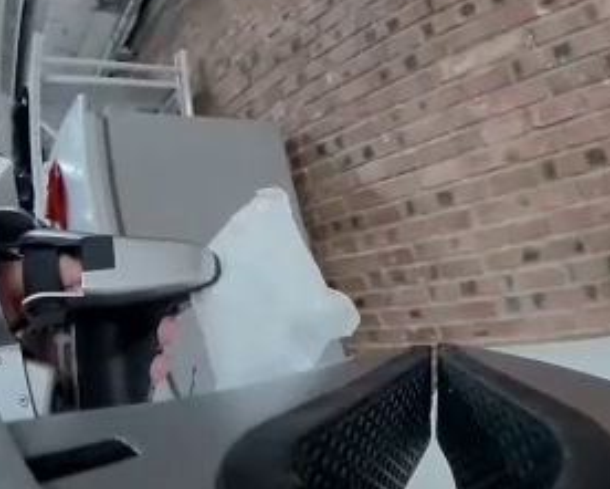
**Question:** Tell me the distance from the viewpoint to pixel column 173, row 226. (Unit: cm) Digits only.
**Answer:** 76.2

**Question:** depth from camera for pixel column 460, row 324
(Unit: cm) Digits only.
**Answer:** 80.5

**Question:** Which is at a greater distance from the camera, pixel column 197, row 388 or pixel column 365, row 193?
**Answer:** pixel column 365, row 193

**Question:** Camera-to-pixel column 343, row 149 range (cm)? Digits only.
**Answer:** 92.9

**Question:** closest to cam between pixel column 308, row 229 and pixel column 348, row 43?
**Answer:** pixel column 348, row 43

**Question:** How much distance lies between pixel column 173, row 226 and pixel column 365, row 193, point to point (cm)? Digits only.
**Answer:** 48.0

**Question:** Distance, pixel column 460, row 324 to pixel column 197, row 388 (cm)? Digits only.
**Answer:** 62.8

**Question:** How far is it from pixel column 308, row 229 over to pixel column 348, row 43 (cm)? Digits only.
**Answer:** 58.1

